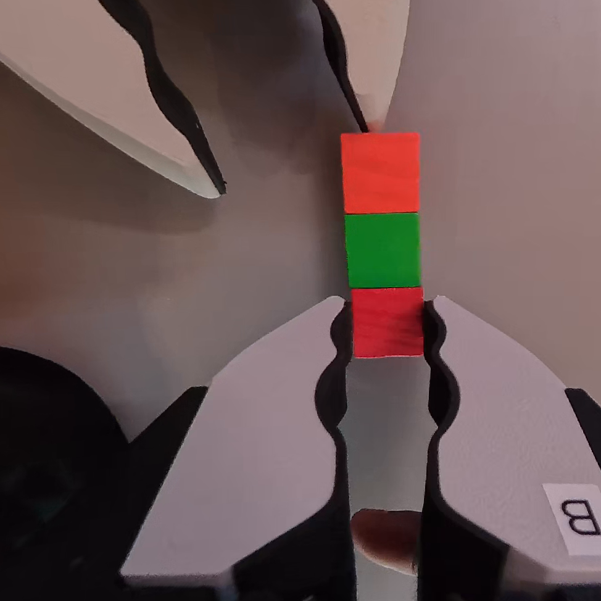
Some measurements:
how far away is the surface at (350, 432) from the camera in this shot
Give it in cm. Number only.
17
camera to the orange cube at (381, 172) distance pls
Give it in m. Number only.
0.13
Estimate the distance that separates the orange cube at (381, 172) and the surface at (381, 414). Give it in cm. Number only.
8
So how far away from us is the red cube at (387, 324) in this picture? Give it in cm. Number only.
14
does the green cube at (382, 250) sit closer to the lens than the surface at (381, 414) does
yes
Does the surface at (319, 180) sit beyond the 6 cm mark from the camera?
yes
